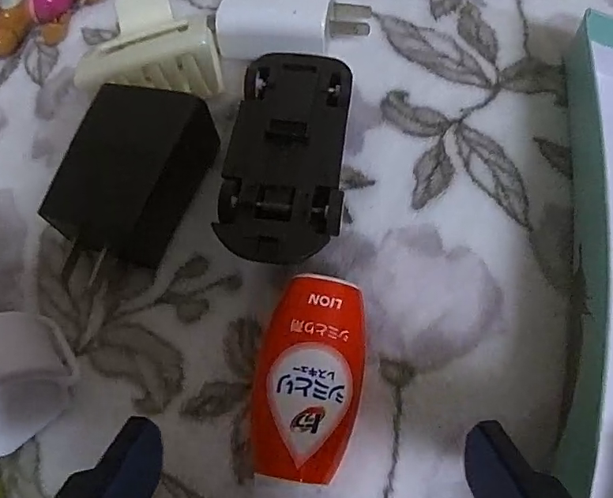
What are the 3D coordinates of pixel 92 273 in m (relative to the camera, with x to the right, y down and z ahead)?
(-0.071, 0.007, 0.151)

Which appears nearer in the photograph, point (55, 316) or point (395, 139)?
point (55, 316)

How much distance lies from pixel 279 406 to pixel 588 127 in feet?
0.429

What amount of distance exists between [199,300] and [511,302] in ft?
0.312

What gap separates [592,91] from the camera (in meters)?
0.138

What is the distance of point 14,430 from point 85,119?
0.101 meters

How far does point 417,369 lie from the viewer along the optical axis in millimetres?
132

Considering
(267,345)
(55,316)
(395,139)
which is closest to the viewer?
(267,345)

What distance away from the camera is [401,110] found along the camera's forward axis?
0.172 metres

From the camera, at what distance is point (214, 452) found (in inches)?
4.91

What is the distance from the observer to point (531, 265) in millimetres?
143

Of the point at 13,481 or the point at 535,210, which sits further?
the point at 535,210

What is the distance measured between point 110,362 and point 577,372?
0.136 meters

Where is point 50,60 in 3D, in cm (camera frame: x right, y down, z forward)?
(-12.4, -9.5, 20.2)

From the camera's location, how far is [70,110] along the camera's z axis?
185 mm

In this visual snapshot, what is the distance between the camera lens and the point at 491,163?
6.31 inches

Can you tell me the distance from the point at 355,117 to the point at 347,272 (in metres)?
0.061

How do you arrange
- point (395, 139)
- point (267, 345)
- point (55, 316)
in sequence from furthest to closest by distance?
1. point (395, 139)
2. point (55, 316)
3. point (267, 345)

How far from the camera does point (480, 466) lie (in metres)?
0.095

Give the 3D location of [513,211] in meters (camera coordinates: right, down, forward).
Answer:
(0.069, -0.014, 0.152)

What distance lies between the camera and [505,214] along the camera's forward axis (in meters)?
0.152

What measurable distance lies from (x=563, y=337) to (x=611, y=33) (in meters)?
0.130

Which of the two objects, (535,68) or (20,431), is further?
(535,68)
